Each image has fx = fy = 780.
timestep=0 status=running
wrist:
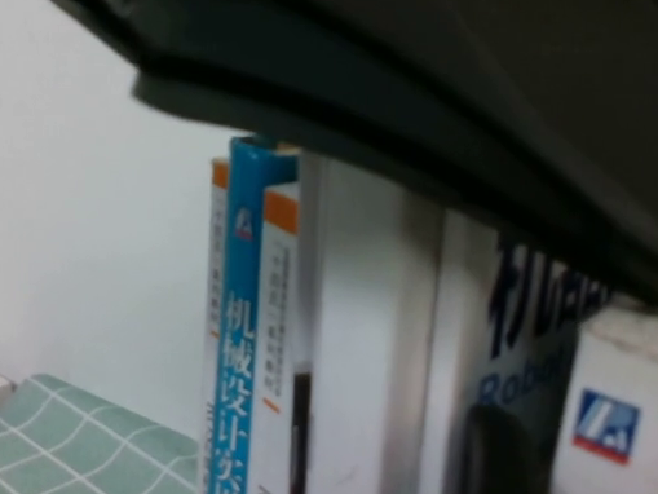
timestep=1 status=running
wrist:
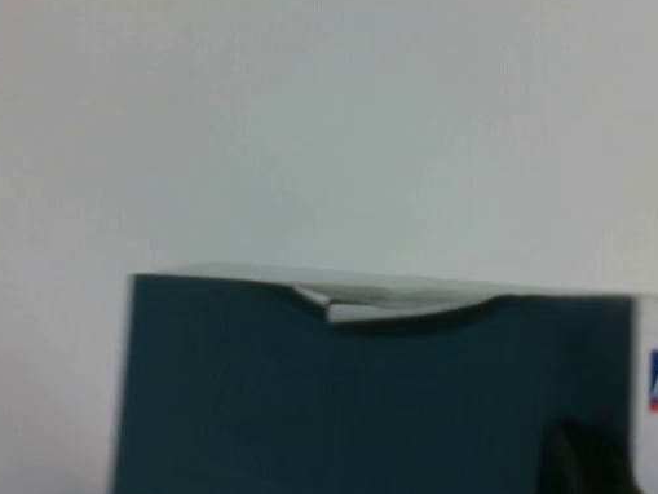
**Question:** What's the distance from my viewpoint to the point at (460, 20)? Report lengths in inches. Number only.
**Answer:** 12.7

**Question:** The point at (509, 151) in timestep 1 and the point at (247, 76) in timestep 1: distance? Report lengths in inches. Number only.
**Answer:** 4.4

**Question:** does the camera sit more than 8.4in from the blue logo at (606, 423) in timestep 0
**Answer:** No.

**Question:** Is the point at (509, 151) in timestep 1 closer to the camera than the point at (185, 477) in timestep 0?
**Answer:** Yes.

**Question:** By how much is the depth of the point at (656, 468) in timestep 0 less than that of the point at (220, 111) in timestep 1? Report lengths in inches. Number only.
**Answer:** 9.4

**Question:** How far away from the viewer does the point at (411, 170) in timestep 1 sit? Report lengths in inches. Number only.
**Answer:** 12.6

